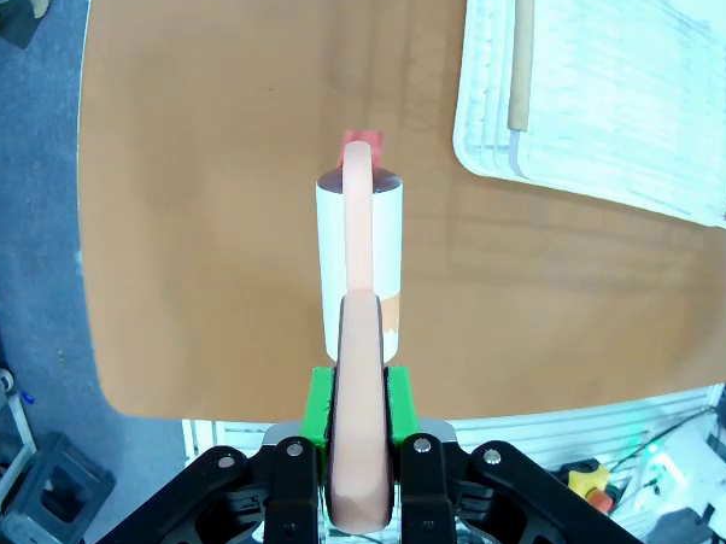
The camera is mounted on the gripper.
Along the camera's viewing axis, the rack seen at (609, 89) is 39.9 cm out.
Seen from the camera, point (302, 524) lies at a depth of 7.9 cm.
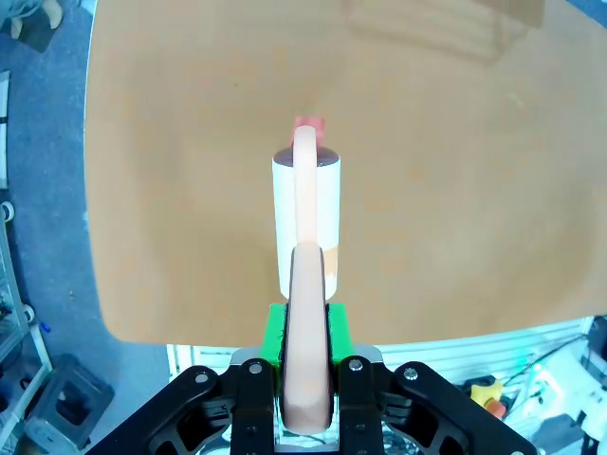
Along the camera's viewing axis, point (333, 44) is 36.0 cm out.
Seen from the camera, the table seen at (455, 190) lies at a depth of 42.8 cm.
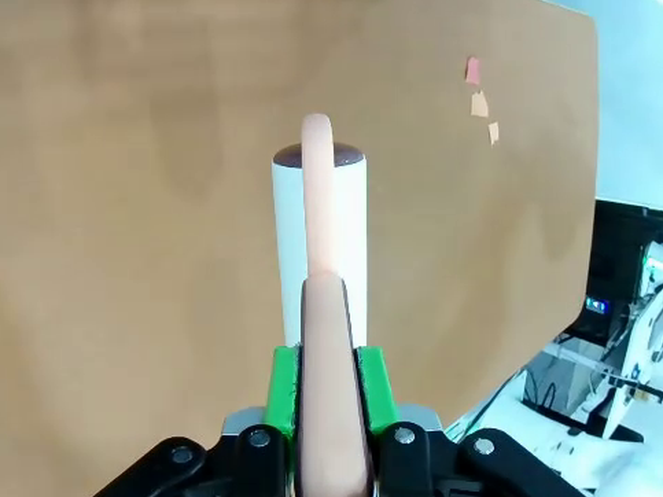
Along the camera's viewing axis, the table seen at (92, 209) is 30.2 cm out.
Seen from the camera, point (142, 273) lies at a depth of 33.5 cm.
